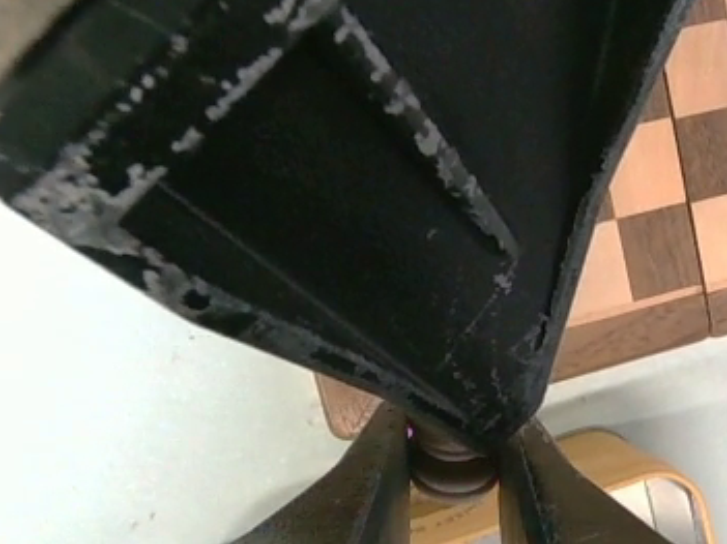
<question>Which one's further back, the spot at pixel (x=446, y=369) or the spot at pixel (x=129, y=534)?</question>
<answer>Comparing the spot at pixel (x=129, y=534) and the spot at pixel (x=446, y=369), the more distant object is the spot at pixel (x=129, y=534).</answer>
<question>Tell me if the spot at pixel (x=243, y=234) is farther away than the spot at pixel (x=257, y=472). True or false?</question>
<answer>false</answer>
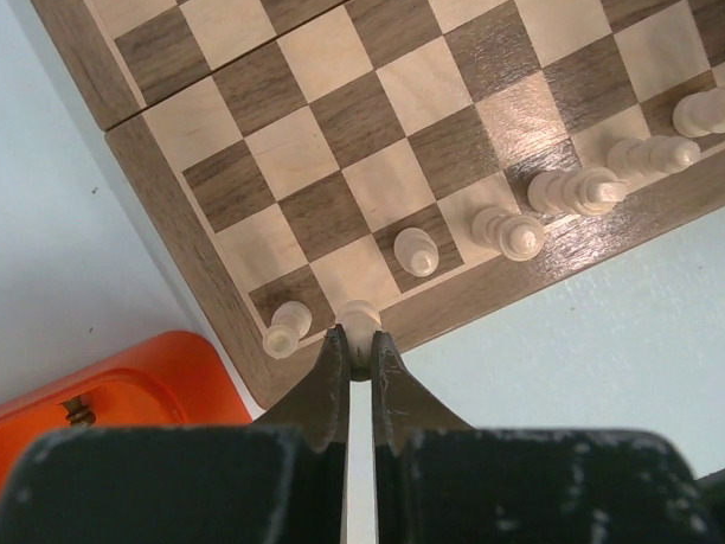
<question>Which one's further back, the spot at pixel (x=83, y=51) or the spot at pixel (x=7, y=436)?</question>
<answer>Comparing the spot at pixel (x=7, y=436) and the spot at pixel (x=83, y=51), the more distant object is the spot at pixel (x=7, y=436).</answer>
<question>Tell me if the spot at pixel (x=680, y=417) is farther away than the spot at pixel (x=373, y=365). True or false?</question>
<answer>true</answer>
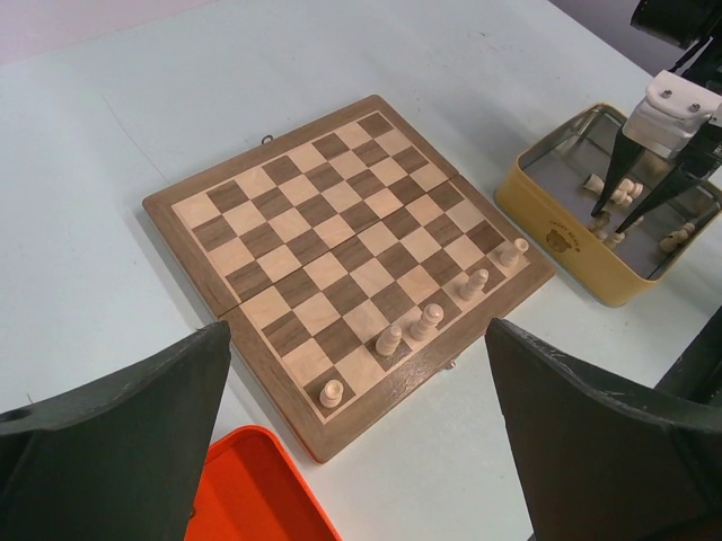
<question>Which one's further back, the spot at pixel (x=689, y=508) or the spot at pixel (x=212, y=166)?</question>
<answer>Comparing the spot at pixel (x=212, y=166) and the spot at pixel (x=689, y=508), the more distant object is the spot at pixel (x=212, y=166).</answer>
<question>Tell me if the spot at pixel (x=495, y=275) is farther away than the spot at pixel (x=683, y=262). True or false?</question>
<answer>false</answer>
